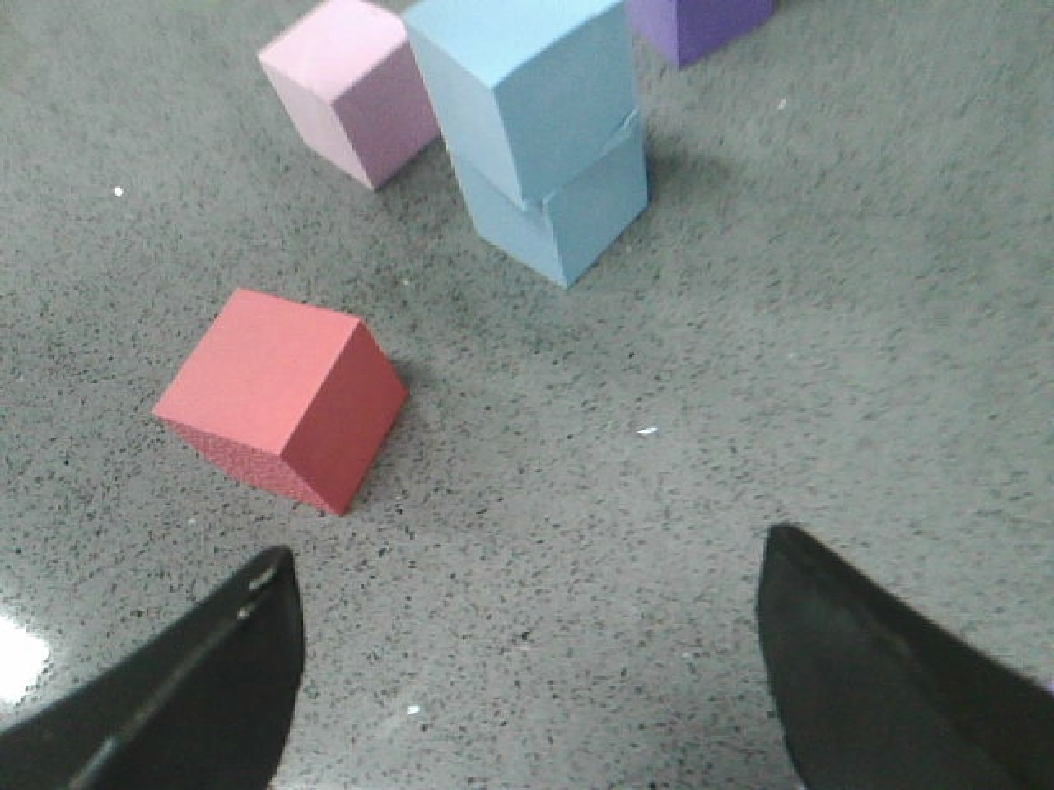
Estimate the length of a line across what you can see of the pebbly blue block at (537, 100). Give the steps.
Real size ~ 8.1 cm
Endpoints: (432, 100), (636, 100)
Size in pixels = 636 - 432 = 204 px
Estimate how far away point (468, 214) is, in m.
0.413
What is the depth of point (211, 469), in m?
0.364
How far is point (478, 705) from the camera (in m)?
0.291
